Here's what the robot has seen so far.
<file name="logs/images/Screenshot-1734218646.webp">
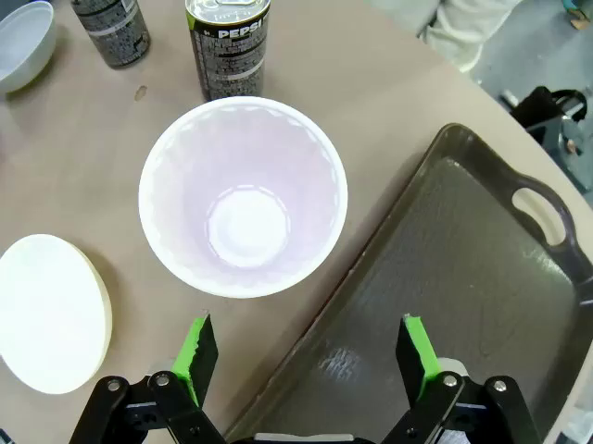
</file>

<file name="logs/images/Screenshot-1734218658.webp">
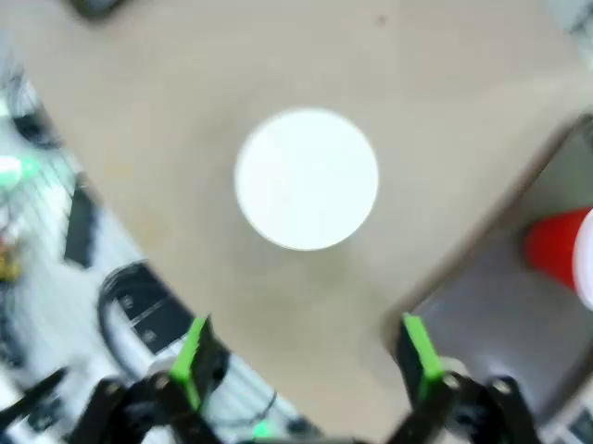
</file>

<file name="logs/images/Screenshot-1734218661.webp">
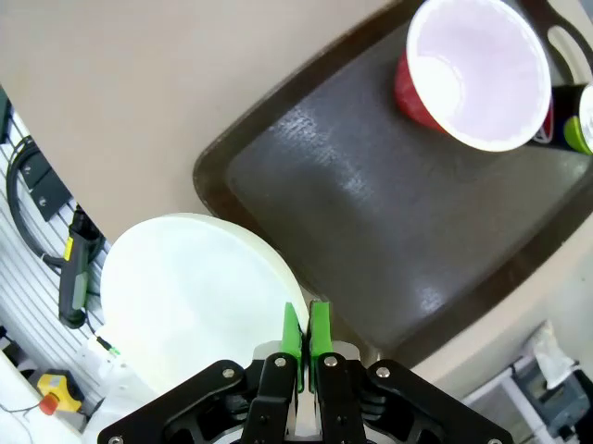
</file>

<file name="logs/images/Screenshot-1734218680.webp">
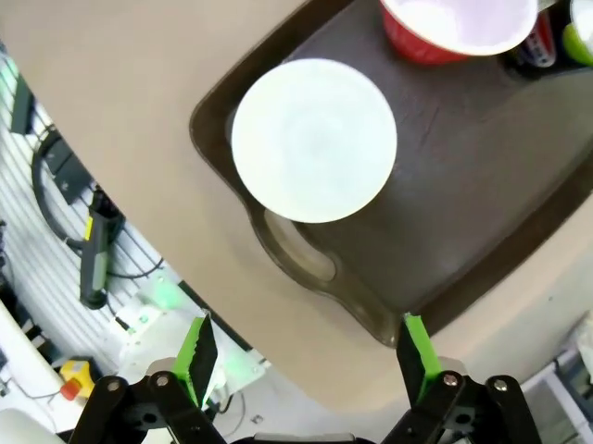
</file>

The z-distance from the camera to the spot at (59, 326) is 57.7 cm.
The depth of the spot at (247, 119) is 22.2 cm.
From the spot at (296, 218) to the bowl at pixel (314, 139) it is 5.7 cm.
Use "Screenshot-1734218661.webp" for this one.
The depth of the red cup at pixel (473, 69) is 22.0 cm.
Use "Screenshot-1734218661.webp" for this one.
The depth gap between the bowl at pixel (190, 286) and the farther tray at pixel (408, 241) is 12.1 cm.
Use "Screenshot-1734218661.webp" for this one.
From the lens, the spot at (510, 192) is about 28.6 cm away.
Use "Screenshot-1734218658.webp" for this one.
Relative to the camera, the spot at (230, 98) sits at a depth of 31.2 cm.
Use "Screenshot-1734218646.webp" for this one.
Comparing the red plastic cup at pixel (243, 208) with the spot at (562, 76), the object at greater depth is the spot at (562, 76).
